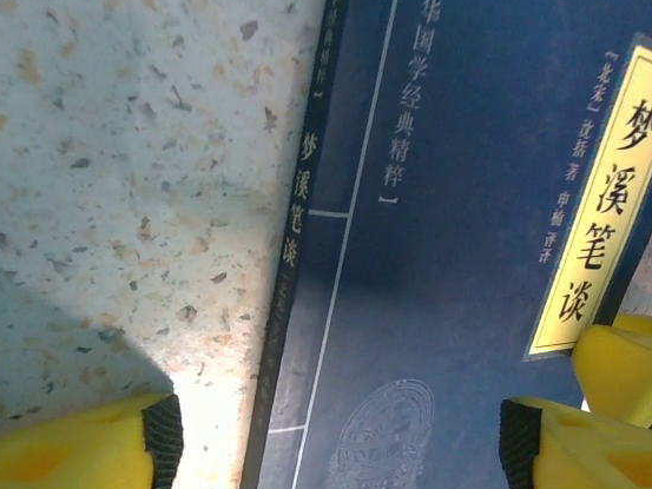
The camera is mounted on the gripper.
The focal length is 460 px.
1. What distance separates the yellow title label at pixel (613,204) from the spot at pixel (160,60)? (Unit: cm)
13.0 centimetres
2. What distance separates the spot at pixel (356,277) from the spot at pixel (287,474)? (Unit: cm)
5.1 centimetres
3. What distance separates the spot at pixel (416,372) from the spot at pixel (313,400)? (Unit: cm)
3.0 centimetres
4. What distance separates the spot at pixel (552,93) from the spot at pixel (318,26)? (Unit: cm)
6.1 centimetres
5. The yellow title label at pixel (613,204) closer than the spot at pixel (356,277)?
no
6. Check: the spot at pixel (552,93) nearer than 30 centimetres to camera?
yes
